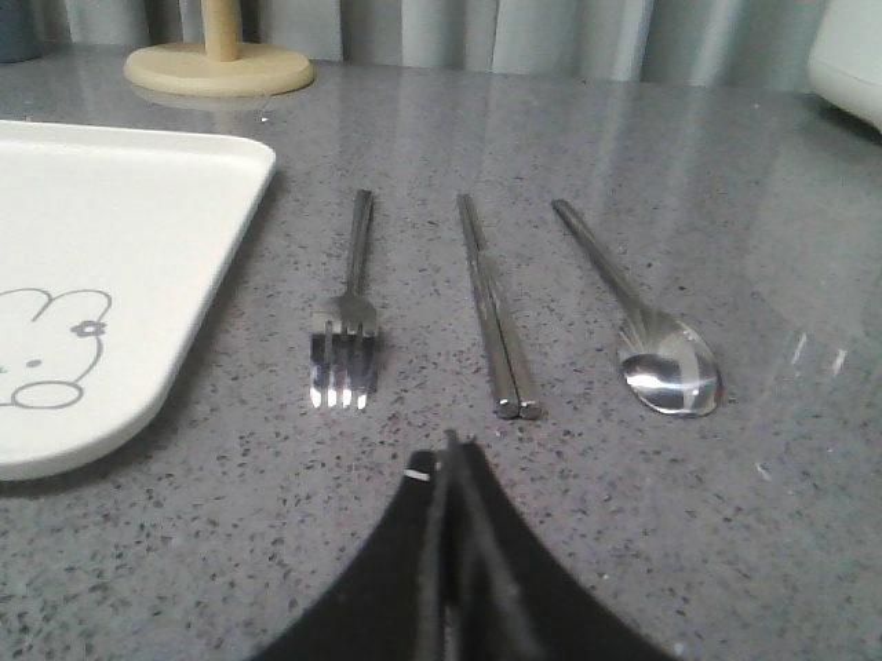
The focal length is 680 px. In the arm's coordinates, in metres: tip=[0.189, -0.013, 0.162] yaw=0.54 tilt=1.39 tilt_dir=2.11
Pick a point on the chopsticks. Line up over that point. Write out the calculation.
Chopsticks: pixel (495, 310)
Going straight down, the gripper lands: below the picture
Error right in the picture ≈ 0.021 m
Error up in the picture ≈ 0.153 m
Picture right, in the arm's axes = (cos(yaw), sin(yaw)) = (cos(0.54), sin(0.54)) = (0.858, 0.514)
Picture up, in the arm's axes = (-sin(yaw), cos(yaw)) = (-0.514, 0.858)
Move = error right × picture right + error up × picture up = 0.021 × (0.858, 0.514) + 0.153 × (-0.514, 0.858) = (-0.061, 0.142) m
Goal = tip + move = (0.189, -0.013) + (-0.061, 0.142) = (0.128, 0.129) m
Length of the move = √((-0.061)² + 0.142²) = 0.155 m
Already lined up (within 0.02 m)? 0.155 ≥ 0.02, so no
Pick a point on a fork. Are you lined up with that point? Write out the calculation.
Fork: pixel (347, 321)
Going straight down, the gripper lands: below the picture
Error right in the picture ≈ -0.036 m
Error up in the picture ≈ 0.127 m
Picture right, in the arm's axes = (cos(yaw), sin(yaw)) = (cos(0.54), sin(0.54)) = (0.858, 0.514)
Picture up, in the arm's axes = (-sin(yaw), cos(yaw)) = (-0.514, 0.858)
Move = error right × picture right + error up × picture up = -0.036 × (0.858, 0.514) + 0.127 × (-0.514, 0.858) = (-0.096, 0.090) m
Goal = tip + move = (0.189, -0.013) + (-0.096, 0.090) = (0.093, 0.077) m
Length of the move = √((-0.096)² + 0.090²) = 0.132 m
Lined up (within 0.02 m)? 0.132 ≥ 0.02, so no
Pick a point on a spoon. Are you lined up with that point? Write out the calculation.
Spoon: pixel (648, 324)
Going straight down, the gripper lands: below the picture
Error right in the picture ≈ 0.083 m
Error up in the picture ≈ 0.153 m
Picture right, in the arm's axes = (cos(yaw), sin(yaw)) = (cos(0.54), sin(0.54)) = (0.858, 0.514)
Picture up, in the arm's axes = (-sin(yaw), cos(yaw)) = (-0.514, 0.858)
Move = error right × picture right + error up × picture up = 0.083 × (0.858, 0.514) + 0.153 × (-0.514, 0.858) = (-0.007, 0.174) m
Goal = tip + move = (0.189, -0.013) + (-0.007, 0.174) = (0.182, 0.161) m
Length of the move = √((-0.007)² + 0.174²) = 0.174 m
Lined up (within 0.02 m)? 0.174 ≥ 0.02, so no
